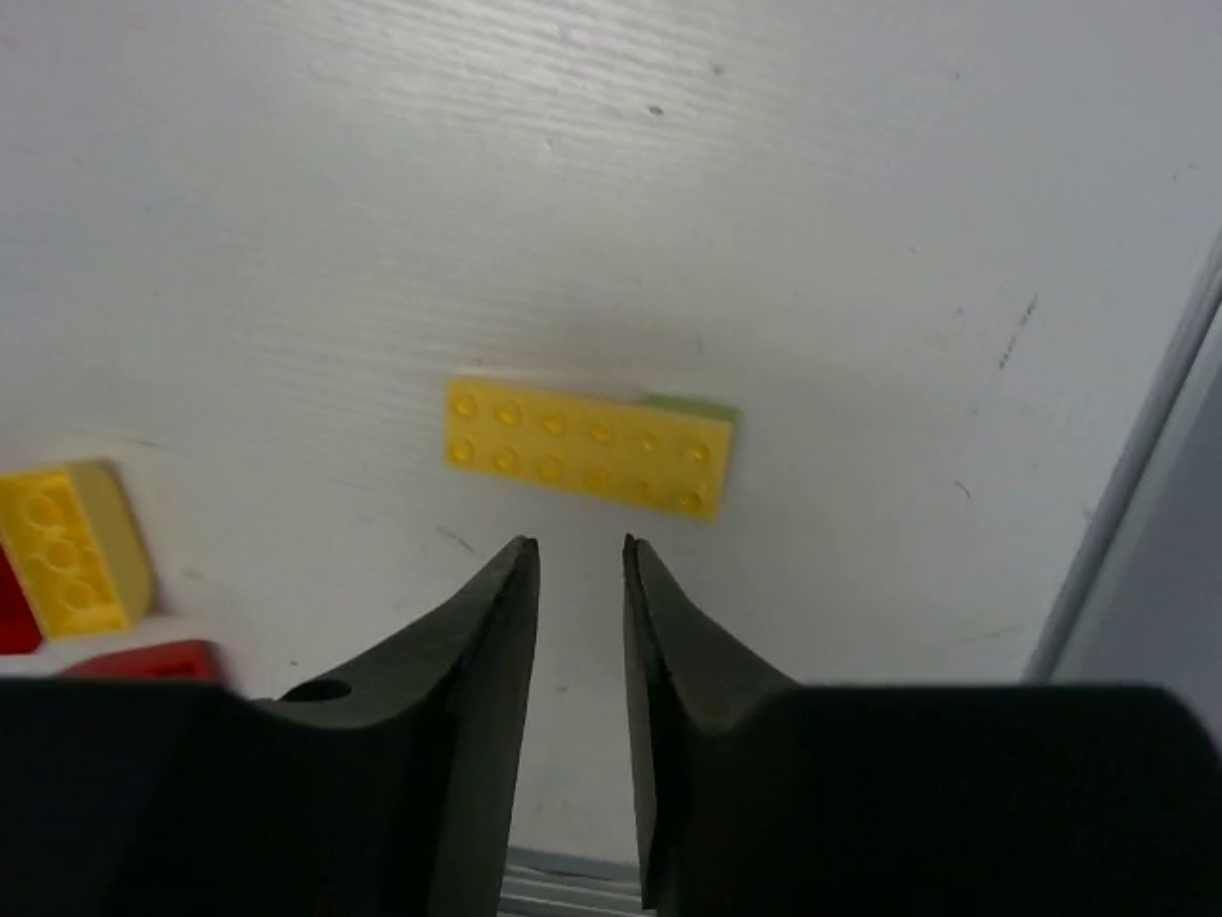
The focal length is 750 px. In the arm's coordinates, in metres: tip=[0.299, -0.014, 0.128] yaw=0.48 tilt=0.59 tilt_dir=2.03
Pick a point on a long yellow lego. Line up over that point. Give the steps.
Long yellow lego: at (652, 457)
Spot straight below the gripper: (588, 433)
Gap right in the image ~ 0.020 m
Gap up in the image ~ -0.006 m
Image right, in the arm's axes = (cos(yaw), sin(yaw)) = (cos(0.48), sin(0.48)) = (0.887, 0.462)
Image up, in the arm's axes = (-sin(yaw), cos(yaw)) = (-0.462, 0.887)
Move = gap right * image right + gap up * image up = 0.020 * (0.887, 0.462) + (-0.006) * (-0.462, 0.887) = (0.021, 0.004) m
Goal = tip + move = (0.299, -0.014) + (0.021, 0.004) = (0.320, -0.010) m
Length of the move = sqrt(0.021**2 + 0.004**2) = 0.021 m
Lined up before the move (within 0.02 m)? 0.021 >= 0.02, so no
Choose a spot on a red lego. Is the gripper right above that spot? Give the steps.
Red lego: at (20, 629)
Spot straight below the gripper: (588, 433)
Gap right in the image ~ -0.203 m
Gap up in the image ~ -0.074 m
Image right, in the arm's axes = (cos(yaw), sin(yaw)) = (cos(0.48), sin(0.48)) = (0.887, 0.462)
Image up, in the arm's axes = (-sin(yaw), cos(yaw)) = (-0.462, 0.887)
Move = gap right * image right + gap up * image up = -0.203 * (0.887, 0.462) + (-0.074) * (-0.462, 0.887) = (-0.146, -0.159) m
Goal = tip + move = (0.299, -0.014) + (-0.146, -0.159) = (0.153, -0.173) m
Length of the move = sqrt((-0.146)**2 + (-0.159)**2) = 0.216 m
Lined up (within 0.02 m)? 0.216 >= 0.02, so no
